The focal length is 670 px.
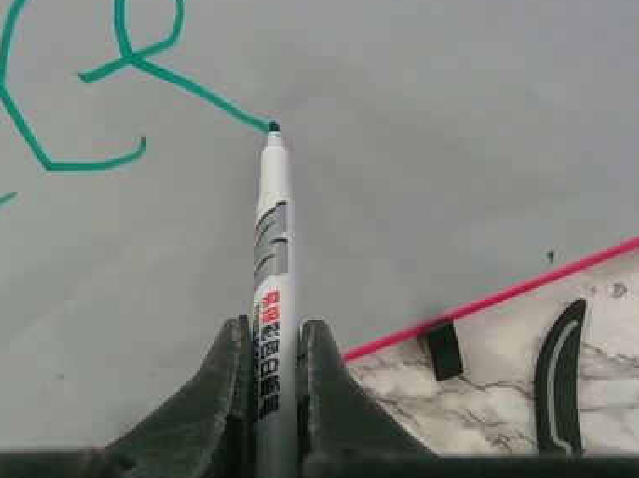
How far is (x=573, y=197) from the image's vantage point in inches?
10.39

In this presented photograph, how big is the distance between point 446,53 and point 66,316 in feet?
0.513

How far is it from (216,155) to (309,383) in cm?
11.8

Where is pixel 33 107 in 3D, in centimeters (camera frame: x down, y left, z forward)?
(-3.7, 8.0, 18.5)

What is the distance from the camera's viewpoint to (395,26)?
7.71 inches

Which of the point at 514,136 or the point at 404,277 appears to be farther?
the point at 404,277

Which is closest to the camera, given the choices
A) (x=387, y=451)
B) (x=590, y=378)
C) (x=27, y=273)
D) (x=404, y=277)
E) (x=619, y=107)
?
(x=387, y=451)

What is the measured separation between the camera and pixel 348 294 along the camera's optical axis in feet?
0.868

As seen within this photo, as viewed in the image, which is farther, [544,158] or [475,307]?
[475,307]

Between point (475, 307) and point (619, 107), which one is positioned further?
point (475, 307)

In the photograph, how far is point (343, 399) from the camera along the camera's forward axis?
0.100 metres

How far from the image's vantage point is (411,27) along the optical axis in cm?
19.7

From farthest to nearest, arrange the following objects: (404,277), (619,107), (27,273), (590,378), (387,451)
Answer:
(590,378) → (404,277) → (619,107) → (27,273) → (387,451)

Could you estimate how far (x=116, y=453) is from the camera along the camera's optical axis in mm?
79

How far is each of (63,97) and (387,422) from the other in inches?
5.52

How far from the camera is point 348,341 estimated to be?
28.6 centimetres

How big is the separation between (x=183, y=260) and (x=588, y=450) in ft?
0.613

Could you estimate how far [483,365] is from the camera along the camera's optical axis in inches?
11.75

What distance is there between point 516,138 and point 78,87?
14.6 centimetres

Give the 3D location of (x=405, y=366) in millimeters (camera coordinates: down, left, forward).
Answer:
(59, -39, 303)

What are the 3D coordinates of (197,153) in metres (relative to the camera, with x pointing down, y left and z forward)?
(-0.027, 0.038, 0.207)

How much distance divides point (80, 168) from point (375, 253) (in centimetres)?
11.1

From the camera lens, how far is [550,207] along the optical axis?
265 mm
